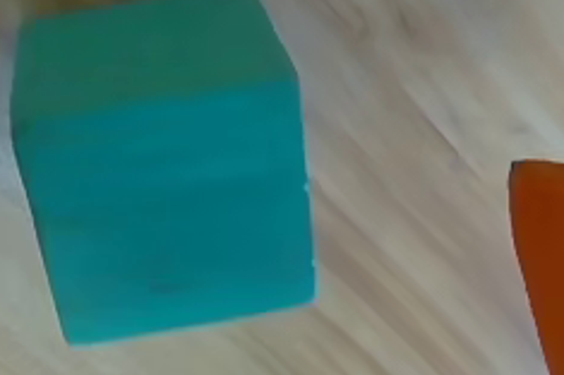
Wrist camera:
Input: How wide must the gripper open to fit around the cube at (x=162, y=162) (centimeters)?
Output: 4cm
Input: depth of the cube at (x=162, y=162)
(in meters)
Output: 0.13m
